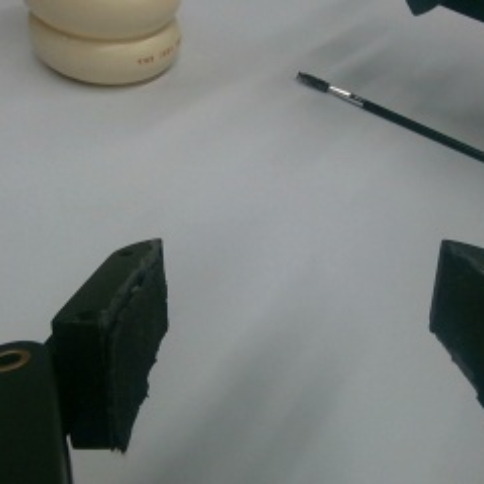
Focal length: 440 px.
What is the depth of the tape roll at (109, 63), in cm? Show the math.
Physical span: about 9.1 cm
Edge pixels: (36, 48), (177, 54)
Span in the image = sqrt((177 - 36)^2 + (54 - 48)^2) = 141 px
Distance = focal length * physical span / span in the image = 440 * 9.1 / 141 = 28.4 cm
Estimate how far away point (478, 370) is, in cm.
8.7
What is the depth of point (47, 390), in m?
0.06
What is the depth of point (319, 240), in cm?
24.7
